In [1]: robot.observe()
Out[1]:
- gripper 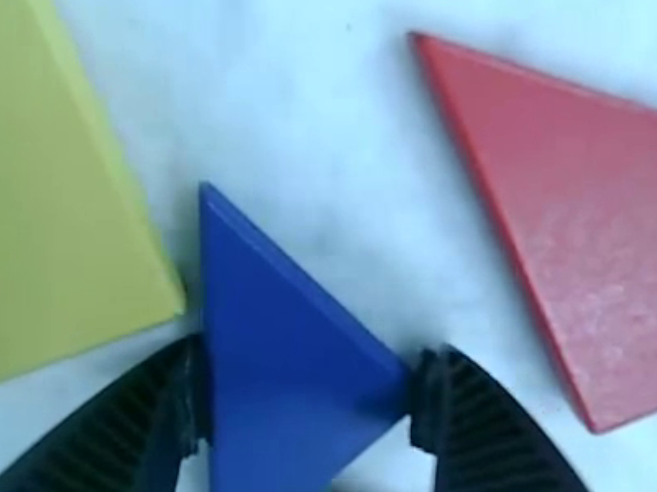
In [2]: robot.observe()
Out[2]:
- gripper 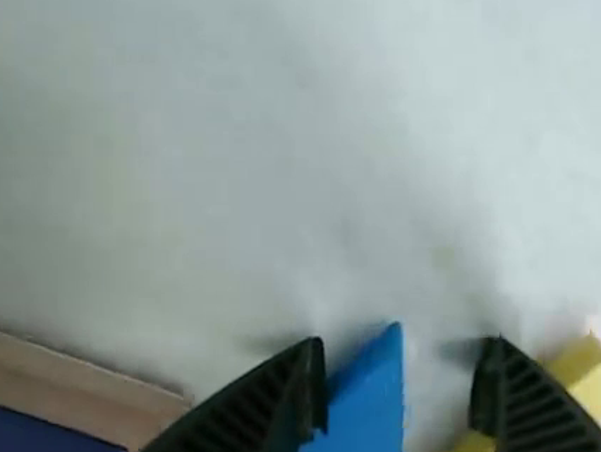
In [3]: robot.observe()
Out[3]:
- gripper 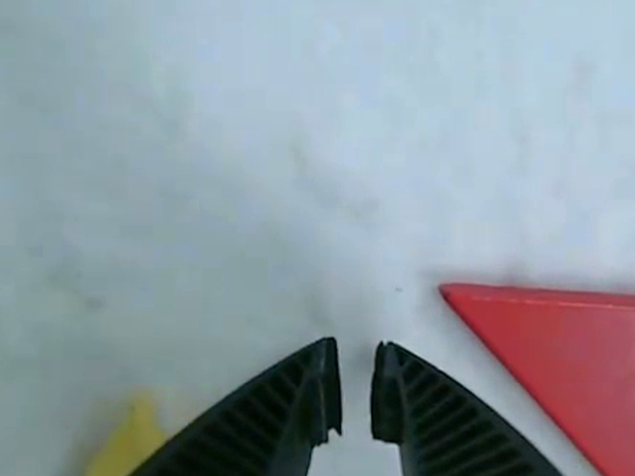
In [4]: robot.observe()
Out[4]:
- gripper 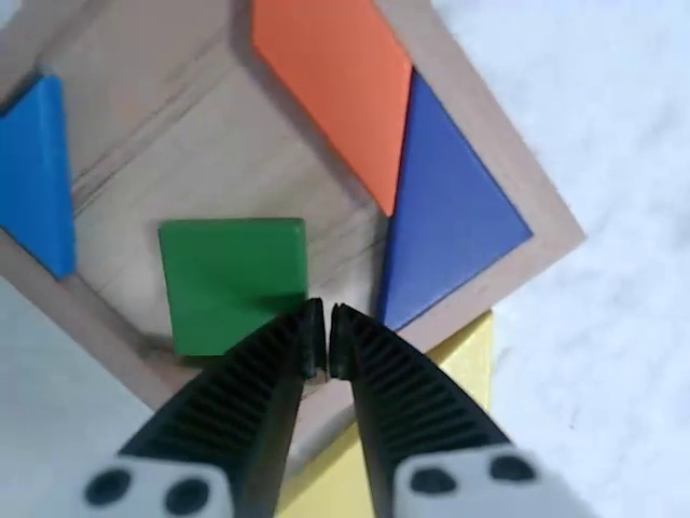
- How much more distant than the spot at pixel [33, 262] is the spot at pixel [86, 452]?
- Around 2.4 cm
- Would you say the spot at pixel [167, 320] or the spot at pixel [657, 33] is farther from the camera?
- The spot at pixel [167, 320]
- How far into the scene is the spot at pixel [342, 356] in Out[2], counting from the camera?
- Around 12.8 cm
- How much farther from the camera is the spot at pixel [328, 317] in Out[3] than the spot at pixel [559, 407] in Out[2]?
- 2.6 cm
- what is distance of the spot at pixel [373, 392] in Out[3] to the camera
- Around 11.4 cm
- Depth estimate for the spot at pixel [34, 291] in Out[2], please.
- Around 13.0 cm
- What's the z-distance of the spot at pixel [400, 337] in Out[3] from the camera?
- Around 12.3 cm
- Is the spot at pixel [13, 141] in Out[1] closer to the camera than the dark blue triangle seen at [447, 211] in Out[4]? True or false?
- True
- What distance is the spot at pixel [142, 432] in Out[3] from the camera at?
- Around 13.4 cm
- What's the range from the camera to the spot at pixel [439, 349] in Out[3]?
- Around 12.2 cm
